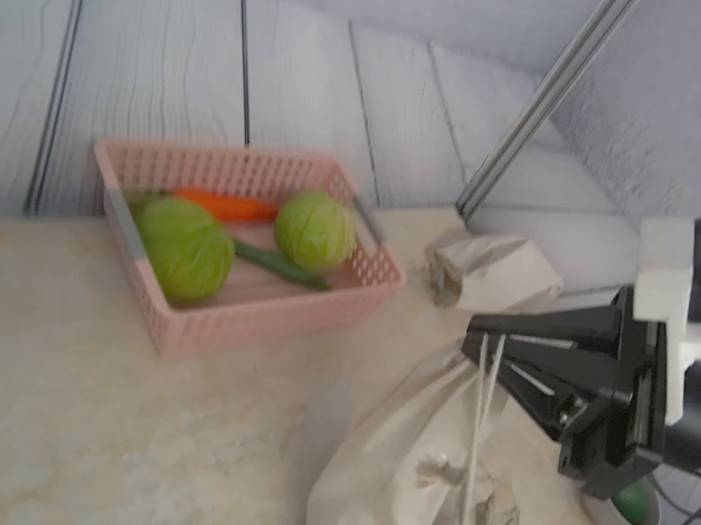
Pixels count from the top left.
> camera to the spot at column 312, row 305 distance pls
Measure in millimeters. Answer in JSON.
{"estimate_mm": 559}
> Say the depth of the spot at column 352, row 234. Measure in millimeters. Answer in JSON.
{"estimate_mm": 657}
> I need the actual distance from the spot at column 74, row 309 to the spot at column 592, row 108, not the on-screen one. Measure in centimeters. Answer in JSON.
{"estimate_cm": 75.7}
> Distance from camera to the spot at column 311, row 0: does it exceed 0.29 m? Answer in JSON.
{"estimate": true}
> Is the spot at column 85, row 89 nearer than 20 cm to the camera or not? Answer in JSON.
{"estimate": false}
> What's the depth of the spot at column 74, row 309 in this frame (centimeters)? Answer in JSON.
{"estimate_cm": 51.7}
